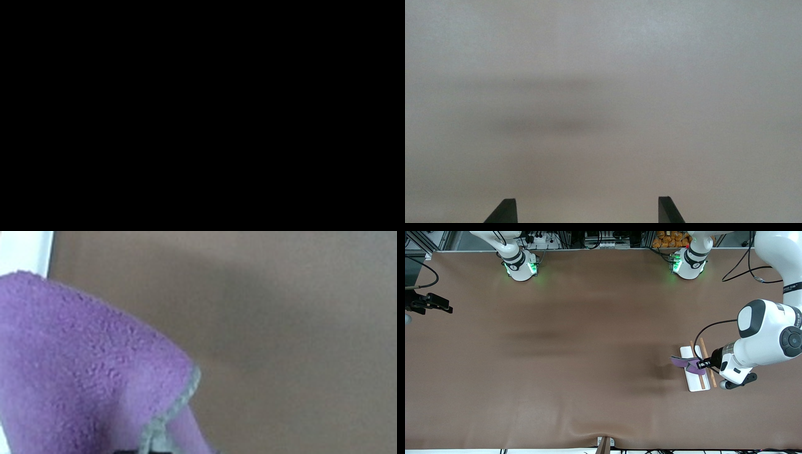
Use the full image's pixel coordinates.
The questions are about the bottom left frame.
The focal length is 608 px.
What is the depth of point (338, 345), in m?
0.434
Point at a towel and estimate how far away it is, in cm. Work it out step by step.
Position in the image: (78, 385)
Endpoints: (1, 421), (198, 369)
Size in pixels = √((198 − 1)² + (421 − 369)²) = 204 px
True size ≈ 6.0 cm
Depth = focal length × true size ÷ size in pixels = 608 × 6.0 ÷ 204 = 17.9 cm
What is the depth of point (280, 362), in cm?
43.2
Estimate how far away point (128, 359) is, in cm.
17.8
